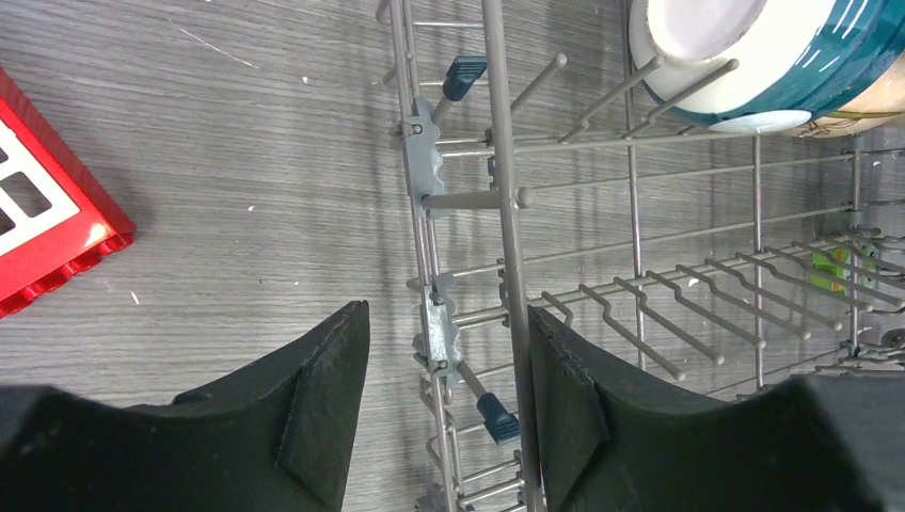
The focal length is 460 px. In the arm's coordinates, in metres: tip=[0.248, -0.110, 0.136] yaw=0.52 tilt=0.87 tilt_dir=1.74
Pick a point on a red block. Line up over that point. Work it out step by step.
Red block: at (58, 239)
Spot straight below the gripper: (366, 277)
Offset right in the image ≈ -0.131 m
Offset up in the image ≈ 0.023 m
Image right, in the arm's axes = (cos(yaw), sin(yaw)) = (cos(0.52), sin(0.52)) = (0.868, 0.497)
Image up, in the arm's axes = (-sin(yaw), cos(yaw)) = (-0.497, 0.868)
Move = offset right × image right + offset up × image up = -0.131 × (0.868, 0.497) + 0.023 × (-0.497, 0.868) = (-0.125, -0.045) m
New position = tip + move = (0.248, -0.110) + (-0.125, -0.045) = (0.123, -0.155) m
Distance to move = √((-0.125)² + (-0.045)²) = 0.133 m
Lined up before moving (within 0.02 m)? 0.133 ≥ 0.02, so no
